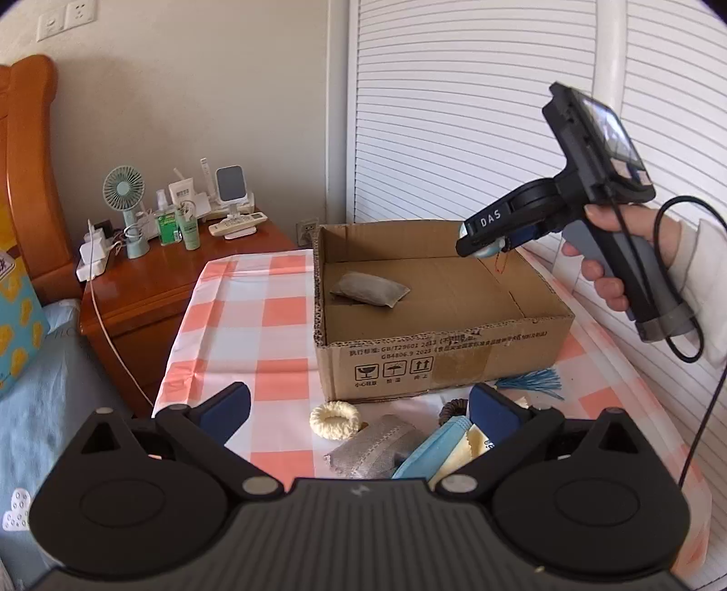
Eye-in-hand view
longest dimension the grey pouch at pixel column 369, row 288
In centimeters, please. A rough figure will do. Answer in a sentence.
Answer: Along its longest axis, the grey pouch at pixel column 369, row 288 measures 8 centimeters.
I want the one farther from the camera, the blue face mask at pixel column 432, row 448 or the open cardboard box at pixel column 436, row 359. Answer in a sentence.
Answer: Out of the blue face mask at pixel column 432, row 448 and the open cardboard box at pixel column 436, row 359, the one further from the camera is the open cardboard box.
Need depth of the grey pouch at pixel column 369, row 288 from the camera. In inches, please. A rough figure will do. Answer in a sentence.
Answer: The depth of the grey pouch at pixel column 369, row 288 is 16 inches.
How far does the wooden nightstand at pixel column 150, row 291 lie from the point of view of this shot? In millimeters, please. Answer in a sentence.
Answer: The wooden nightstand at pixel column 150, row 291 has a depth from the camera of 546 millimeters.
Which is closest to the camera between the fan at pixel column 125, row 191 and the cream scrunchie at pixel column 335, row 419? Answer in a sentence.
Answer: Of the fan at pixel column 125, row 191 and the cream scrunchie at pixel column 335, row 419, the camera is closer to the cream scrunchie.
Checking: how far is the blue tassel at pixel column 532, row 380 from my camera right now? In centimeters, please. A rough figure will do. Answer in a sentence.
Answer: The blue tassel at pixel column 532, row 380 is at a depth of 33 centimeters.
